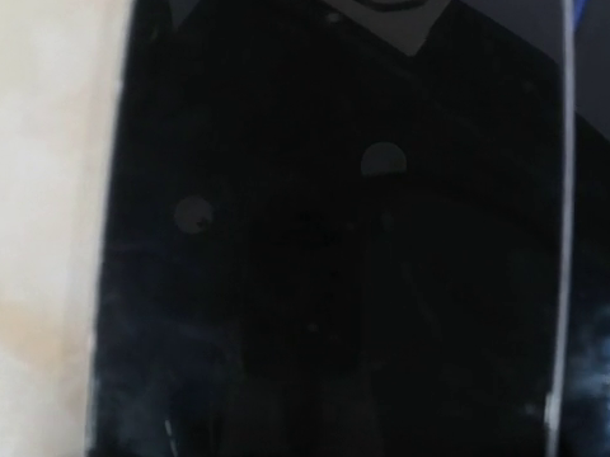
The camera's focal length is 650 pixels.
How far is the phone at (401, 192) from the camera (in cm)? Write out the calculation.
Actual size ≈ 7.3 cm
Edges: (112, 179), (570, 200)
Size in pixels = √((570 − 112)² + (200 − 179)²) = 458 px
Distance = focal length × actual size ÷ size in pixels = 650 × 7.3 ÷ 458 = 10.4 cm
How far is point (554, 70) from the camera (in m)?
0.103
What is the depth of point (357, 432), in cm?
9.2
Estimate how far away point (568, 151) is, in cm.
10.2
